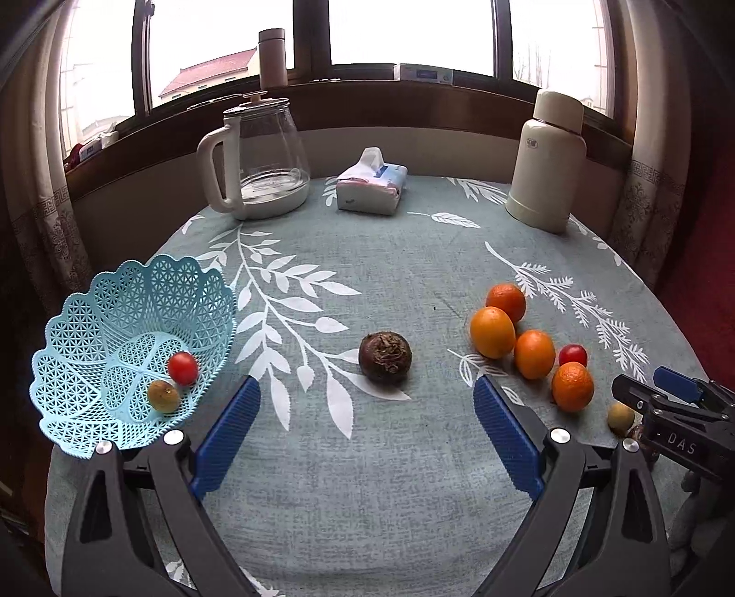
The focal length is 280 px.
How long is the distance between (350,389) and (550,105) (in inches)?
19.11

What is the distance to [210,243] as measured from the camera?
1.157ft

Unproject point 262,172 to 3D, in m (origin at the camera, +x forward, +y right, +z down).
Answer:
(0.396, -0.164, -0.204)

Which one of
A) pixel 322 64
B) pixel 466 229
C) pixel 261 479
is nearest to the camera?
pixel 261 479

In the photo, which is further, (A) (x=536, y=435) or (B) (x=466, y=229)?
(B) (x=466, y=229)

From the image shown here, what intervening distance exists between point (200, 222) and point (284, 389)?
359 millimetres

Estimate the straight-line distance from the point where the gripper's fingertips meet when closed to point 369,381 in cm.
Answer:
7.8

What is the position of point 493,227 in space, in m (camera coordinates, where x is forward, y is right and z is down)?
(0.380, 0.190, -0.109)

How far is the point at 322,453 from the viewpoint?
0.521 feet

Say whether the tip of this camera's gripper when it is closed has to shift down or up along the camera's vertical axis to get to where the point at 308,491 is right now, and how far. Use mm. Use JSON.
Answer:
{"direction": "down", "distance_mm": 79}

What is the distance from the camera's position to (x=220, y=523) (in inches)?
4.49

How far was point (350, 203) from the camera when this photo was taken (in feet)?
1.359

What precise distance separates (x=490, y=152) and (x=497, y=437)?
2.304ft

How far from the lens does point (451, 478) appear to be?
0.143 m

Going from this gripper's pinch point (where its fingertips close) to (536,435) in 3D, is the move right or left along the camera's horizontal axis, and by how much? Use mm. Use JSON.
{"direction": "right", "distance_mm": 55}

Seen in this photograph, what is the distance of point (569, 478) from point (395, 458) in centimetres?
12.6

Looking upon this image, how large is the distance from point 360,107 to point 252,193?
322mm

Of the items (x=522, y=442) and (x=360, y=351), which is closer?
(x=522, y=442)

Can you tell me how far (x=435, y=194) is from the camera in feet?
1.574

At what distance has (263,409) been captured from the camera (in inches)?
7.21

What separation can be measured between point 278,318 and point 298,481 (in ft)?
0.494

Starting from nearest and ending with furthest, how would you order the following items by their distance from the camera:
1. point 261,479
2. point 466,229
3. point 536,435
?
point 536,435 → point 261,479 → point 466,229

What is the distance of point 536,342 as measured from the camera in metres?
0.189

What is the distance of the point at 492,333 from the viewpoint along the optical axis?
0.669ft

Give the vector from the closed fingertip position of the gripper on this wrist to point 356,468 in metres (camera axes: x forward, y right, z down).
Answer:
(0.021, -0.005, 0.068)

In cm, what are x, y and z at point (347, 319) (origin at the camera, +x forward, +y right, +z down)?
(25.2, -1.6, 1.7)

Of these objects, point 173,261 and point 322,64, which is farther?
point 322,64
